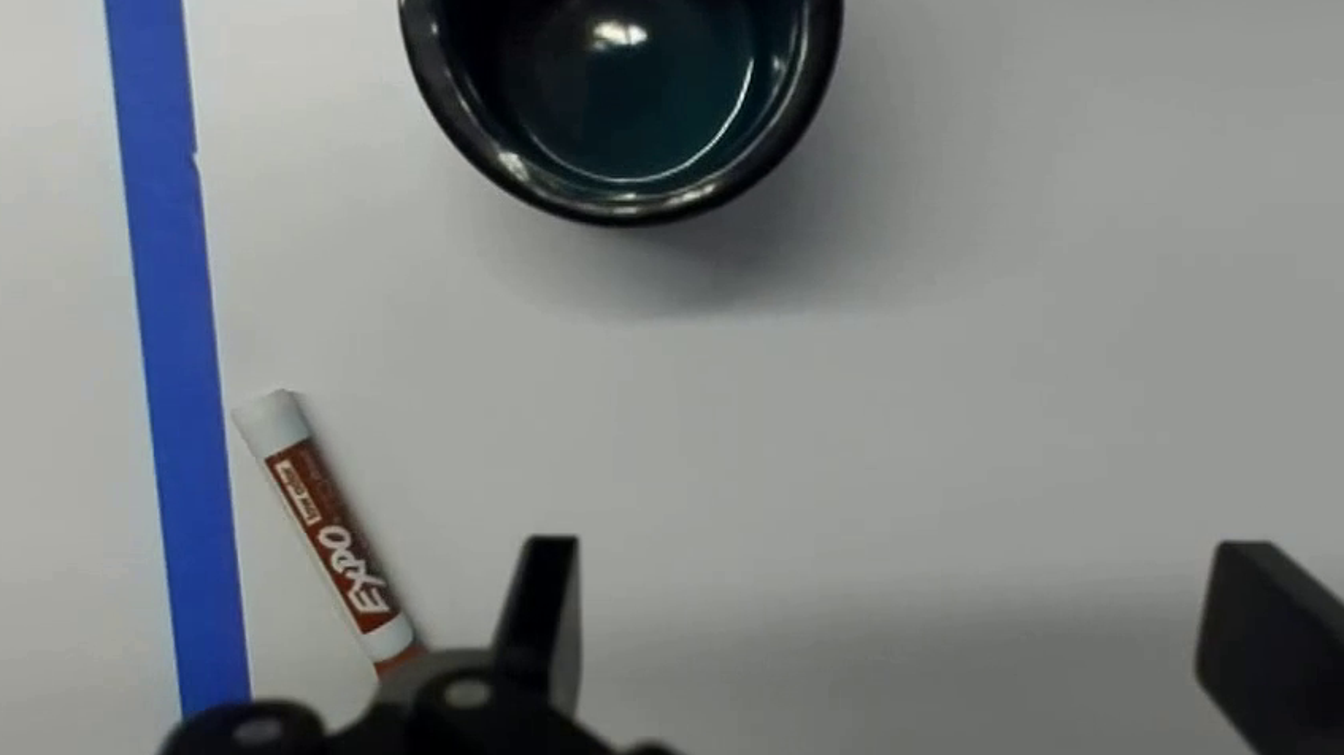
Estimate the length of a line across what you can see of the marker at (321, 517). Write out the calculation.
Real size ≈ 9.8 cm
Opposite edges: (260, 397), (398, 667)
Apparent size = √((398 − 260)² + (667 − 397)²) = 303 px
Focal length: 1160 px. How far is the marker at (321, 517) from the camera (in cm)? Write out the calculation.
Distance from the camera = focal length × real size / apparent size = 1160 × 9.8 / 303 = 37.5 cm
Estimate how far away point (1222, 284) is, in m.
0.377
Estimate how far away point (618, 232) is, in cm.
36.9
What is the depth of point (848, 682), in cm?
39.7
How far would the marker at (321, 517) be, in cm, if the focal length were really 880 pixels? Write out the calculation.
Distance from the camera = focal length × real size / apparent size = 880 × 9.8 / 303 = 28.5 cm
